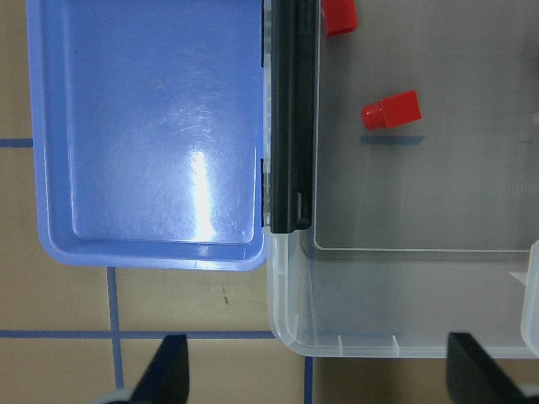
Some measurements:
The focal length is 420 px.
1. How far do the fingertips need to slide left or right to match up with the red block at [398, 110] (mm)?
Right by 102 mm.
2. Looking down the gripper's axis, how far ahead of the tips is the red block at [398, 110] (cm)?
28.8 cm.
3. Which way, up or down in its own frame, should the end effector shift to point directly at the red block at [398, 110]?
Up.
